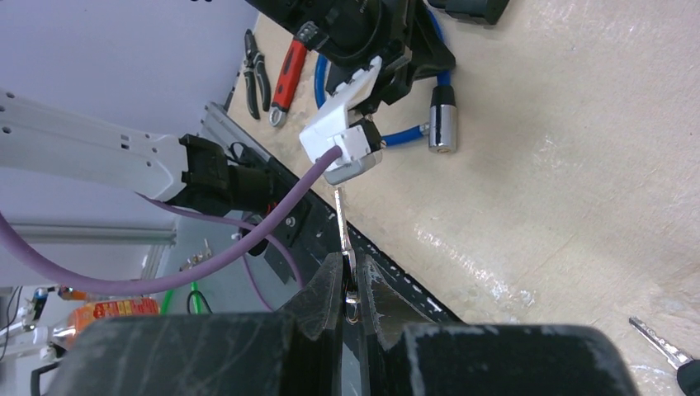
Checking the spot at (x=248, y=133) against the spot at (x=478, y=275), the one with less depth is the spot at (x=478, y=275).
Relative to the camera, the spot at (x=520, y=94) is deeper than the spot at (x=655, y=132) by 6.3 centimeters.
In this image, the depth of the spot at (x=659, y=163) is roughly 23.6 centimeters.
